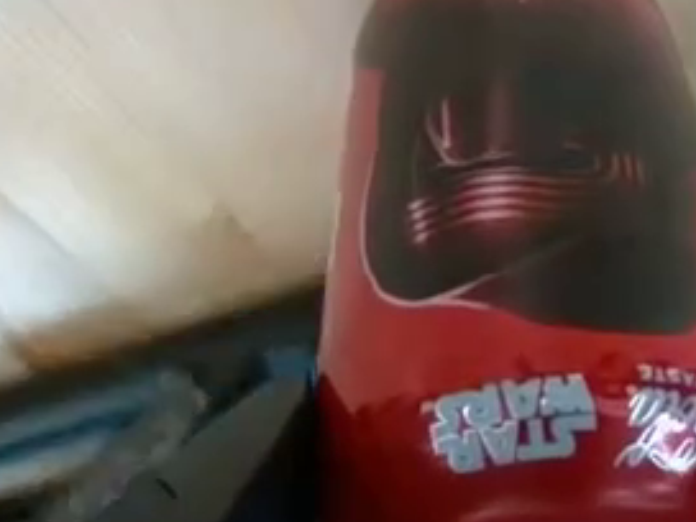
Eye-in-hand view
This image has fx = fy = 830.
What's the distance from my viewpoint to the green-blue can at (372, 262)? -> This photo doesn't show any green-blue can.
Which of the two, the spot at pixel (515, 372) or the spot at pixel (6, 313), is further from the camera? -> The spot at pixel (6, 313)
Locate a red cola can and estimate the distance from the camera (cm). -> (541, 310), 8.0 cm
